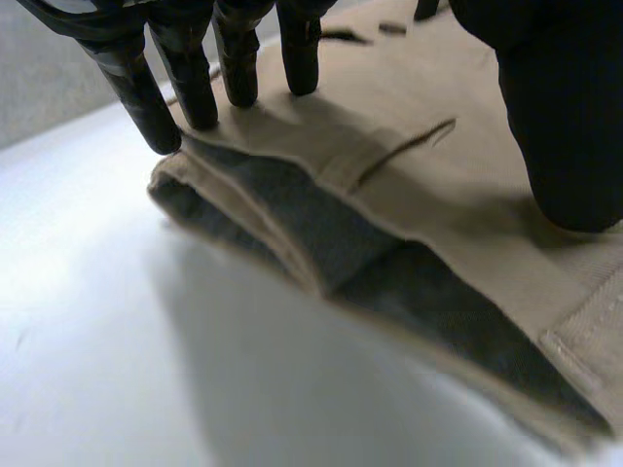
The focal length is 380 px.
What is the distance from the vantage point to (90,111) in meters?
0.59

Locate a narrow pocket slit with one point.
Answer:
(404, 150)

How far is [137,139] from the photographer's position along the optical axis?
0.45 m

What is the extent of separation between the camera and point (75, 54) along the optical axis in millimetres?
553

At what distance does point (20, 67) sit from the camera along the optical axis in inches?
20.70

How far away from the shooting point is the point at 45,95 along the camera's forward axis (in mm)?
552

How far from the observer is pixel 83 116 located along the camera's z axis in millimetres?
580
